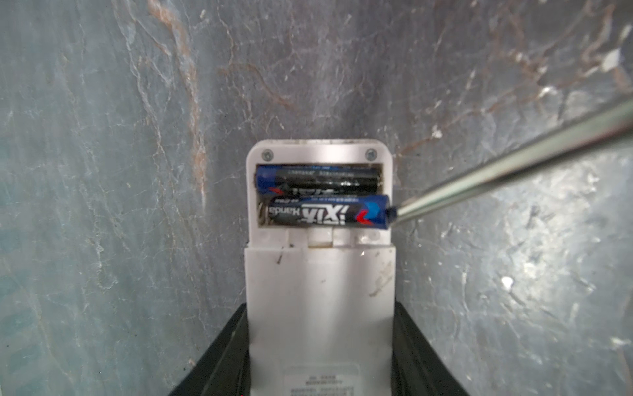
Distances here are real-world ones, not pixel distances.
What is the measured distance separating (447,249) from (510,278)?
0.073ft

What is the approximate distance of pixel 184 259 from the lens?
140 millimetres

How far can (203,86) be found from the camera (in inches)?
4.57

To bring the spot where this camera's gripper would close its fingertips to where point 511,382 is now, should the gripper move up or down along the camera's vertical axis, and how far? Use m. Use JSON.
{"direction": "down", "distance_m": 0.018}

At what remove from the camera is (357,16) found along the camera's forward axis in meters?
0.087

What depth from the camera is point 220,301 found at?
0.134 m

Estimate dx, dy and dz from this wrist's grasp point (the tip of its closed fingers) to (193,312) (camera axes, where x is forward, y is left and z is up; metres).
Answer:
(0.049, 0.082, -0.023)

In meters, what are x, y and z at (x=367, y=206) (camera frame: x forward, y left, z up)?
(0.076, -0.016, -0.005)

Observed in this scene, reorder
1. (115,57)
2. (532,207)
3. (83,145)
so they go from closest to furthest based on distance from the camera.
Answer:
(532,207)
(115,57)
(83,145)

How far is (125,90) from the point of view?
5.36 inches

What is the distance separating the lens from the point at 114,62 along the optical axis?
136 mm

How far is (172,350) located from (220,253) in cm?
9.1

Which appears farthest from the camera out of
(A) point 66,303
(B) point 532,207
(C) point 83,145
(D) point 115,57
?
(A) point 66,303

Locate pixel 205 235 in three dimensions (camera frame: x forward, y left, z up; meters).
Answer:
(0.130, 0.068, -0.024)

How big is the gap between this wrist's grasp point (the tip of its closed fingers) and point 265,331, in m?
0.024

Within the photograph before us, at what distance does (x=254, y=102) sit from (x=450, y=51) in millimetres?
84

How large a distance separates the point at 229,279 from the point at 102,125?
5.17 inches

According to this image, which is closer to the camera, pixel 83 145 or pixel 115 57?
pixel 115 57

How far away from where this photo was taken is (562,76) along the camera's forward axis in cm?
6.9

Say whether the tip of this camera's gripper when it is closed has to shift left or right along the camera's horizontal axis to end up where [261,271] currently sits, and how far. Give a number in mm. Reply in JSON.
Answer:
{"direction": "left", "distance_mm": 20}

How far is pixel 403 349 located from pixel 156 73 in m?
0.173

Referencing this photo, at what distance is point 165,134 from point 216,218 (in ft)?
0.185

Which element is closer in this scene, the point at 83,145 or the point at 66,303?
the point at 83,145

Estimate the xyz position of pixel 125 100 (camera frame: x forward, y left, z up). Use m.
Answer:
(0.138, 0.122, 0.053)

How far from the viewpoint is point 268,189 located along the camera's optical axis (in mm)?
78

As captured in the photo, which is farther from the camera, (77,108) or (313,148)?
(77,108)

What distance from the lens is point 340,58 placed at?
9.1 cm
